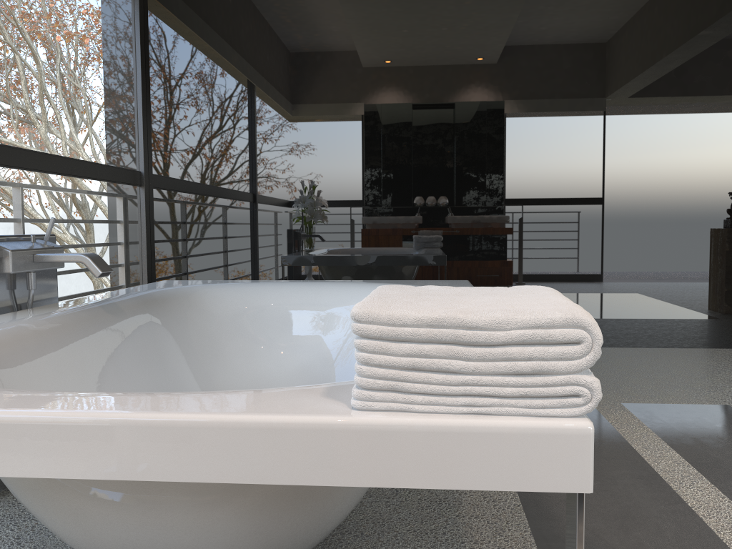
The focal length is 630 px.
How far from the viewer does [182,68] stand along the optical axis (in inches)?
153

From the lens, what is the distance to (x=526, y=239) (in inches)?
149

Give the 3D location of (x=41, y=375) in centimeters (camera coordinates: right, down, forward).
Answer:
(-78, 26, 153)

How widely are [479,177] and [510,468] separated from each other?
3.19 m

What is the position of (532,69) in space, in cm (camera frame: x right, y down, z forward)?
(98, -117, 372)

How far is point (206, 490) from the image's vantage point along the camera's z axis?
101cm

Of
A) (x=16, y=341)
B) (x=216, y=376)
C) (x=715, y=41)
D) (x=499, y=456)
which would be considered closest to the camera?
(x=499, y=456)

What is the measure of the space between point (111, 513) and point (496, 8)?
11.5 feet

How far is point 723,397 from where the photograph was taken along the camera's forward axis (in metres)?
2.69

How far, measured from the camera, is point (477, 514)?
1.61 m

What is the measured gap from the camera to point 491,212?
149 inches

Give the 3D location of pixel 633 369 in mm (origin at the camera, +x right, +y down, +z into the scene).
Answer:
(1352, 514, 3200)

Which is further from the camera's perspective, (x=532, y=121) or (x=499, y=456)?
(x=532, y=121)

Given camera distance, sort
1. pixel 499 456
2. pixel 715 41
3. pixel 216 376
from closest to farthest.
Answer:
pixel 499 456 → pixel 216 376 → pixel 715 41

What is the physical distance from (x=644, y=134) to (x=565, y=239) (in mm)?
754

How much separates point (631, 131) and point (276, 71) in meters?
2.14

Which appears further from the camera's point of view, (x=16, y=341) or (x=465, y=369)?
(x=16, y=341)

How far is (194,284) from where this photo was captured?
254 centimetres

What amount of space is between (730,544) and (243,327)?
1734 millimetres

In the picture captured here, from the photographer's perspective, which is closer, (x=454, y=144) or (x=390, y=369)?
(x=390, y=369)

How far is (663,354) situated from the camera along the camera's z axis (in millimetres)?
3583

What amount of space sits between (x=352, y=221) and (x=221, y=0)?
1.56 meters

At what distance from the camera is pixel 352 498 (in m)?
1.22
